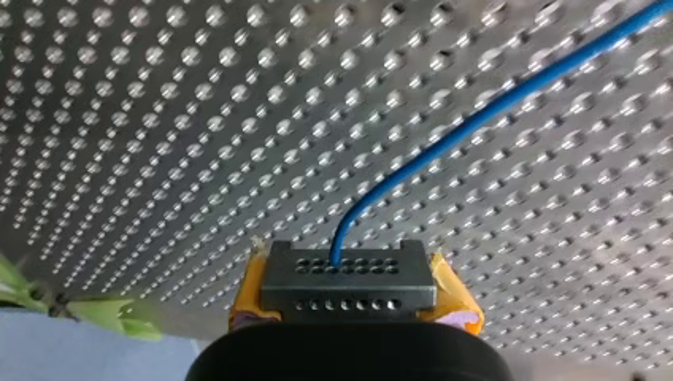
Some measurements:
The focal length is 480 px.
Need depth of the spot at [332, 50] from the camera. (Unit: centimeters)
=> 22 cm
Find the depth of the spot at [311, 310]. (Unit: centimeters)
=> 11 cm
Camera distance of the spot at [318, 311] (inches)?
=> 4 in
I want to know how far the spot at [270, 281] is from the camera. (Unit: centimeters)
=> 11 cm
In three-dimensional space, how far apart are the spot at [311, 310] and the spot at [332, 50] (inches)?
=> 6 in
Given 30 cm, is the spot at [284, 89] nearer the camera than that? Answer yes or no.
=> Yes
